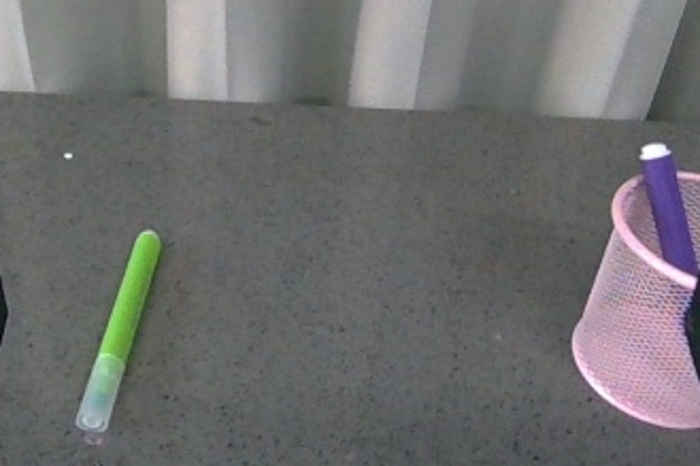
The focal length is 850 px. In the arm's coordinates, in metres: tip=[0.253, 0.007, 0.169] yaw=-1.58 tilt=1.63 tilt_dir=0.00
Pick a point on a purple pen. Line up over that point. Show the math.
Purple pen: at (667, 205)
Where the gripper would land: below the picture
Gap right in the picture ~ 0.196 m
Gap up in the picture ~ 0.271 m
Picture right, in the arm's axes = (cos(yaw), sin(yaw)) = (cos(-1.58), sin(-1.58)) = (-0.009, -1.000)
Picture up, in the arm's axes = (-sin(yaw), cos(yaw)) = (1.000, -0.009)
Move = gap right * picture right + gap up * picture up = 0.196 * (-0.009, -1.000) + 0.271 * (1.000, -0.009) = (0.269, -0.198) m
Goal = tip + move = (0.253, 0.007) + (0.269, -0.198) = (0.522, -0.191) m
Distance to move = sqrt(0.269**2 + (-0.198)**2) = 0.334 m
Lined up already (within 0.02 m)? 0.334 >= 0.02, so no
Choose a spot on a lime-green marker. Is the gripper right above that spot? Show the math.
Lime-green marker: at (124, 324)
Where the gripper would land: below the picture
Gap right in the picture ~ -0.073 m
Gap up in the picture ~ 0.264 m
Picture right, in the arm's axes = (cos(yaw), sin(yaw)) = (cos(-1.58), sin(-1.58)) = (-0.009, -1.000)
Picture up, in the arm's axes = (-sin(yaw), cos(yaw)) = (1.000, -0.009)
Move = gap right * picture right + gap up * picture up = -0.073 * (-0.009, -1.000) + 0.264 * (1.000, -0.009) = (0.265, 0.071) m
Goal = tip + move = (0.253, 0.007) + (0.265, 0.071) = (0.518, 0.078) m
Distance to move = sqrt(0.265**2 + 0.071**2) = 0.274 m
Lined up (within 0.02 m)? 0.274 >= 0.02, so no
